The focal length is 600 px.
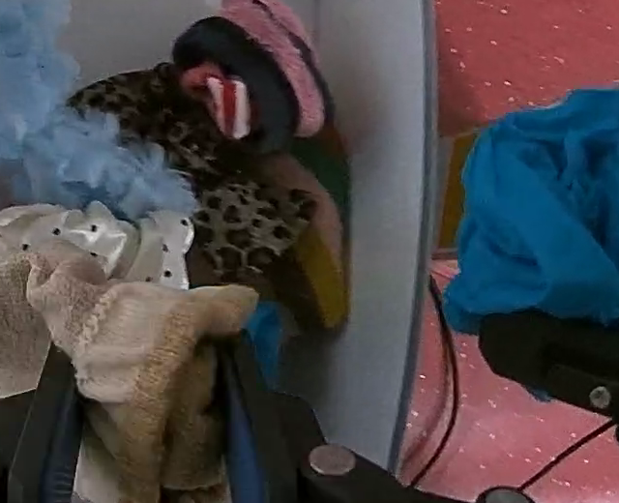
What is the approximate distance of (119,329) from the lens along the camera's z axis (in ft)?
0.312

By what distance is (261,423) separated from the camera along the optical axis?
93 millimetres

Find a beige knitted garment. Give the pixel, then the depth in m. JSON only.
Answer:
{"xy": [106, 314], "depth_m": 0.096}

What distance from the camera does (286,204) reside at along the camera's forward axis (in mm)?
244

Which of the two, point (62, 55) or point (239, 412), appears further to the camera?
point (62, 55)

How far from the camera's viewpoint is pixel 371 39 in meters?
0.259

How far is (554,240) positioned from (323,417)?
0.158m

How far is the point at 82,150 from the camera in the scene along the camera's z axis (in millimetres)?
206

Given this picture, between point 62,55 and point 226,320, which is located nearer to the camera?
point 226,320

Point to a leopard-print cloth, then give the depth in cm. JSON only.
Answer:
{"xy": [213, 179], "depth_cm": 23.3}

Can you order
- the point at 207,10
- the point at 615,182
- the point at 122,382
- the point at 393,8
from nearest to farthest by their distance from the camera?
the point at 122,382 → the point at 615,182 → the point at 393,8 → the point at 207,10

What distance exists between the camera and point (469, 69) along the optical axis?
372 millimetres

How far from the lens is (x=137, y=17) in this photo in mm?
259

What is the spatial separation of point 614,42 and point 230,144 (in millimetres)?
428

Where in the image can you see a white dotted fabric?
(87, 237)

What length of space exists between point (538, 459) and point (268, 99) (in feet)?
1.116

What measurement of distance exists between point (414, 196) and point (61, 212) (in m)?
0.130

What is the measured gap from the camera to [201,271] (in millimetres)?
222

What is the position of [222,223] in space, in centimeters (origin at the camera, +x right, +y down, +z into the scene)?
(-3.3, -1.0, 22.4)

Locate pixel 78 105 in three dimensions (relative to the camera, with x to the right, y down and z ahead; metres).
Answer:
(-0.095, -0.061, 0.229)
